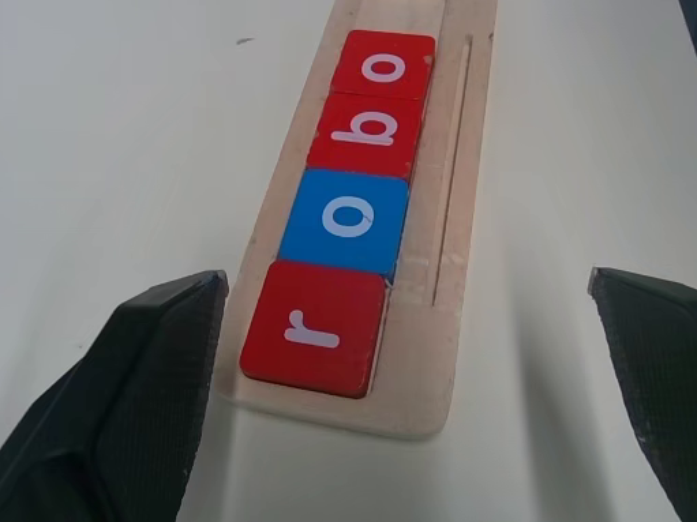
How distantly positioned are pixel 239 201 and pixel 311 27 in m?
0.078

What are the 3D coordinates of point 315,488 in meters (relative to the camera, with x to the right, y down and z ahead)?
(-0.007, 0.051, 0.122)

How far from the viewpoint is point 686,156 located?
162 millimetres

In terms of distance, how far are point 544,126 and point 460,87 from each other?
30 mm

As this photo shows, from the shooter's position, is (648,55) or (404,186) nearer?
(404,186)

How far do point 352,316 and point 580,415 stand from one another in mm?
60

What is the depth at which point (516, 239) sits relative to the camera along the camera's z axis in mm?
150

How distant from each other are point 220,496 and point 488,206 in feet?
0.338

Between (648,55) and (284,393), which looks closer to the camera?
(284,393)

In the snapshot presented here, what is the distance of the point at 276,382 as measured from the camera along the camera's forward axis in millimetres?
124

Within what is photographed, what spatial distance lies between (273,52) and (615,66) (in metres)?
0.120

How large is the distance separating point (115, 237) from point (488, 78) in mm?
130

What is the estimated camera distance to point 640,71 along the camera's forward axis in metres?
0.178

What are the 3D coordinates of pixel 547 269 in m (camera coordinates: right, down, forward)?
(0.055, 0.002, 0.145)

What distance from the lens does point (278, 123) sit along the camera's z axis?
17.4 cm

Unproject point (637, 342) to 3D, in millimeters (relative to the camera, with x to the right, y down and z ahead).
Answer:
(48, 13, 87)

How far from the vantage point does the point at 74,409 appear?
64 mm

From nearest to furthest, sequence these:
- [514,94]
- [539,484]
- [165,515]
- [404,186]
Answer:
[165,515] < [539,484] < [404,186] < [514,94]

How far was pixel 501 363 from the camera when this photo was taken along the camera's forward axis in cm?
13.4

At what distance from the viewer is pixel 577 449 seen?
125 mm

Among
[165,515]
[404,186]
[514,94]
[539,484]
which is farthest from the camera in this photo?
[514,94]

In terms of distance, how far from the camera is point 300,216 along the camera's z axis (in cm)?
14.4

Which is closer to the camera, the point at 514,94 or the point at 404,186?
the point at 404,186
